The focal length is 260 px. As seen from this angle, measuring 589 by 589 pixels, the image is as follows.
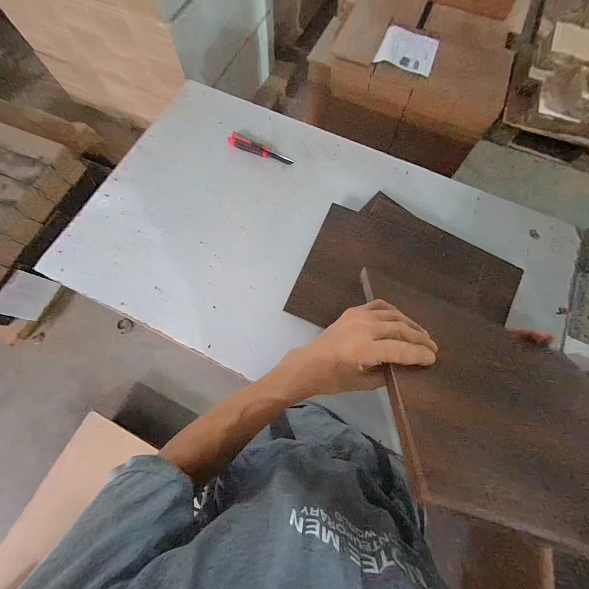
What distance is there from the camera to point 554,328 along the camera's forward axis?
62.0cm

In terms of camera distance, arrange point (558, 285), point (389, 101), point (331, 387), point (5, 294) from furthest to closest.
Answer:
point (5, 294), point (389, 101), point (558, 285), point (331, 387)

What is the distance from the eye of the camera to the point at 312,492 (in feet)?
0.89

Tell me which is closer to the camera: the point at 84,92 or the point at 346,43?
the point at 346,43

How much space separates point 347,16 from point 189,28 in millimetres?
725

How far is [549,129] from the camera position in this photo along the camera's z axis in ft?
6.08

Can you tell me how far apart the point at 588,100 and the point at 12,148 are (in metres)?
3.44

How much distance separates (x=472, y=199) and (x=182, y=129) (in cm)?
84.5

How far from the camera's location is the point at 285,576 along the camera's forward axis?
173mm

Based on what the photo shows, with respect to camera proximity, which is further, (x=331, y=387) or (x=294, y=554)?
(x=331, y=387)

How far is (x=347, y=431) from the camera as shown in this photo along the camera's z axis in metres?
0.44

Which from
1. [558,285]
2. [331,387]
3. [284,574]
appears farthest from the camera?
[558,285]

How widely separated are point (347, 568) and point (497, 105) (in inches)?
62.34

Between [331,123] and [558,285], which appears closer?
[558,285]

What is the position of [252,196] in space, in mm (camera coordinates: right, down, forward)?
(-113, -263, 709)

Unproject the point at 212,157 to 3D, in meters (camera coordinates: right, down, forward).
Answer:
(-0.232, -0.390, 0.750)

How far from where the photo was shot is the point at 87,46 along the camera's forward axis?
4.472 ft

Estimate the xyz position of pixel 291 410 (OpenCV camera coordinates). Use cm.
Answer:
(-0.6, 22.5, 51.1)

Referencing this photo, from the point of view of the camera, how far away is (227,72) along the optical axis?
1538 mm

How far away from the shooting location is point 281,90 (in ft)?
6.72

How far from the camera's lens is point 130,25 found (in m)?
1.14

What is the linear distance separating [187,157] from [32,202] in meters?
1.02

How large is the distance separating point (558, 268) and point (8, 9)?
254.1 cm
